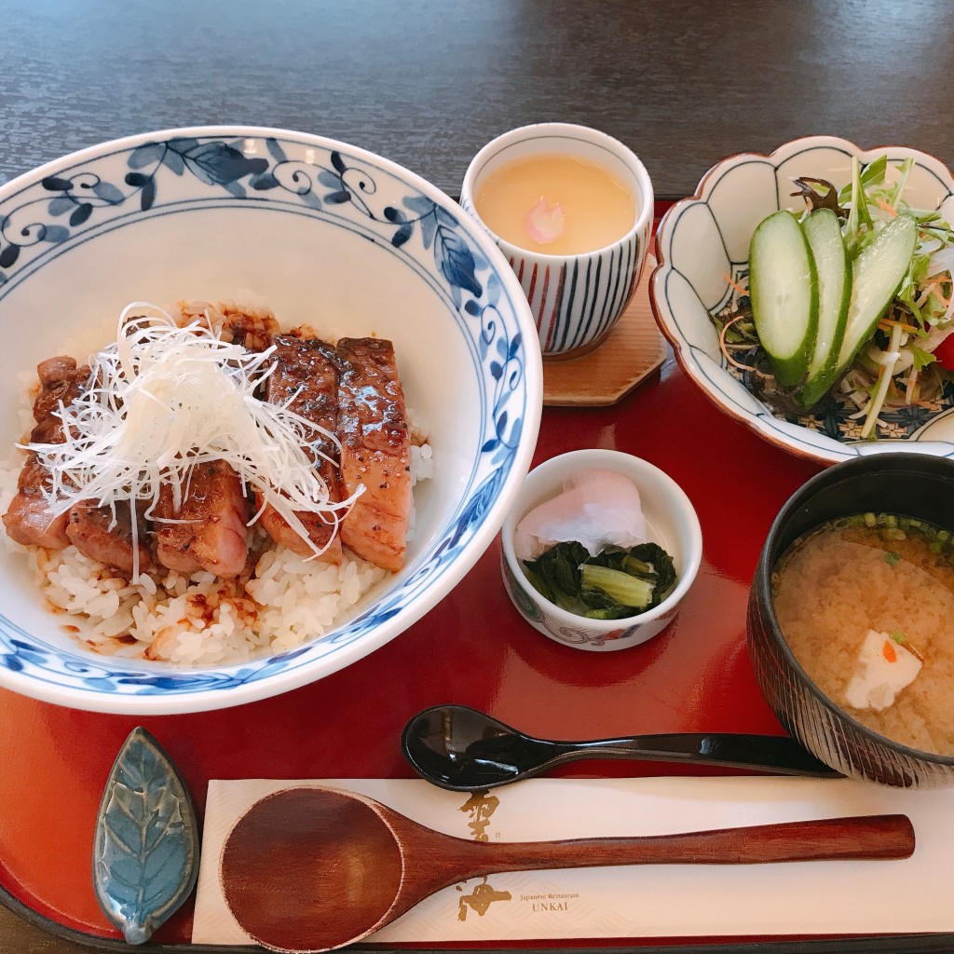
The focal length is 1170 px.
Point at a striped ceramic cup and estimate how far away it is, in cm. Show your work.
Location: (583, 276)
Endpoints: (551, 123), (591, 348)
Apparent size = √((591 − 551)² + (348 − 123)²) = 229 px
Real size ≈ 7.6 cm
Depth = focal length × real size / apparent size = 1170 × 7.6 / 229 = 38.8 cm
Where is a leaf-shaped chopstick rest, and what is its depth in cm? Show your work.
Location: (144, 840)
Endpoints: (138, 944), (146, 731)
Apparent size = √((146 − 138)² + (944 − 731)²) = 213 px
Real size ≈ 5.7 cm
Depth = focal length × real size / apparent size = 1170 × 5.7 / 213 = 31.3 cm
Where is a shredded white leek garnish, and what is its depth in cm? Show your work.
Location: (183, 425)
Endpoints: (61, 407), (361, 487)
Apparent size = √((361 − 61)² + (487 − 407)²) = 310 px
Real size ≈ 9.2 cm
Depth = focal length × real size / apparent size = 1170 × 9.2 / 310 = 34.7 cm
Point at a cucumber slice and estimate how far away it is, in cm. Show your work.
Location: (827, 303)
Endpoints: (816, 403), (831, 211)
Apparent size = √((831 − 816)² + (403 − 211)²) = 193 px
Real size ≈ 6.5 cm
Depth = focal length × real size / apparent size = 1170 × 6.5 / 193 = 39.4 cm
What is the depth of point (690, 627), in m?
0.358
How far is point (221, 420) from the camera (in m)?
0.343
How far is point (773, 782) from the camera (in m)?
0.326
